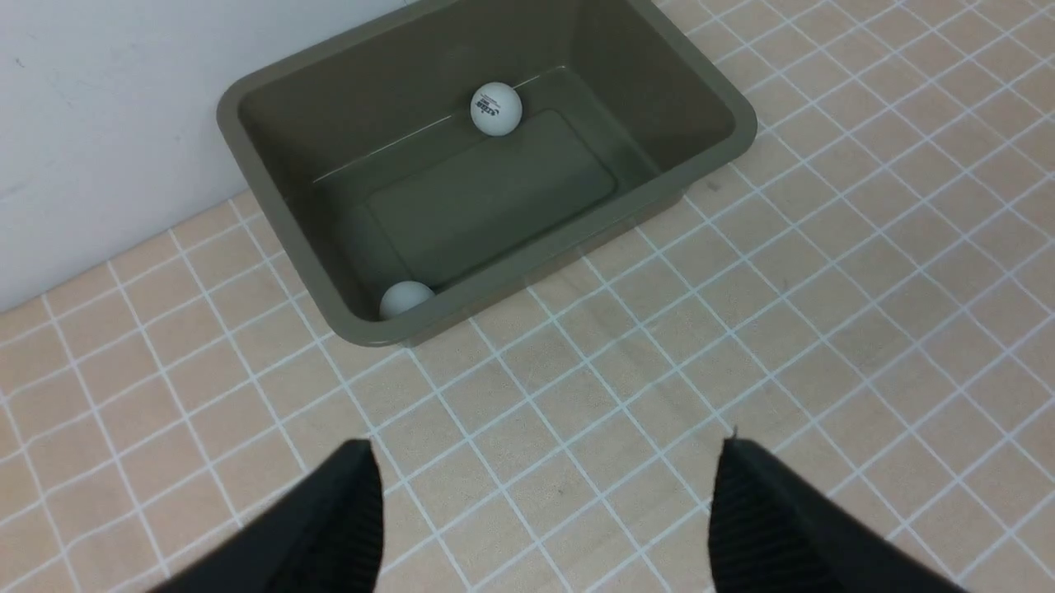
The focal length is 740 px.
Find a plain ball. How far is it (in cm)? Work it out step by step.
Position in the image: (496, 108)
Edges: (496, 82), (496, 136)
Size in the image = 136 - 82 = 54 px
Physical size ≈ 4.0 cm
Depth = focal length * physical size / size in the image = 740 * 4.0 / 54 = 54.8 cm
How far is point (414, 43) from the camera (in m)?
0.54
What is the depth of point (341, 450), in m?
0.11
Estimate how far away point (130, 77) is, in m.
0.45
